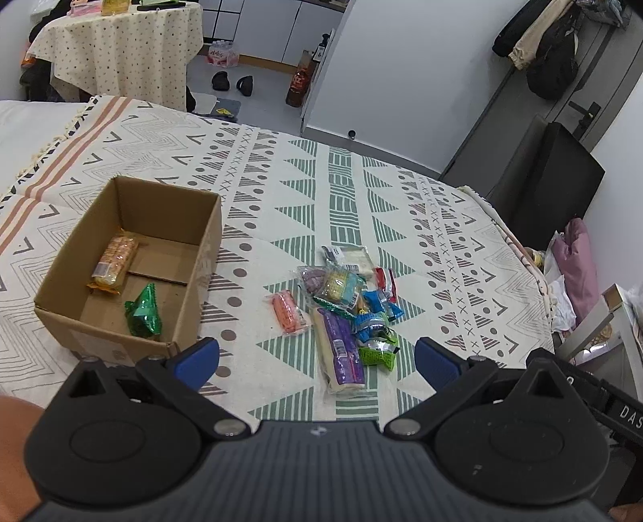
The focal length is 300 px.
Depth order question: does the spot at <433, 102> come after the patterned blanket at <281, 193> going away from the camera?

Yep.

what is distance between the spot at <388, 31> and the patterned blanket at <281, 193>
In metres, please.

1.232

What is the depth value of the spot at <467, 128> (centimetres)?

147.8

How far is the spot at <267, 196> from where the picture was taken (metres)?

0.507

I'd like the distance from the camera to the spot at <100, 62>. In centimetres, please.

49.5

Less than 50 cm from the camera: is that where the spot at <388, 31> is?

Nope.

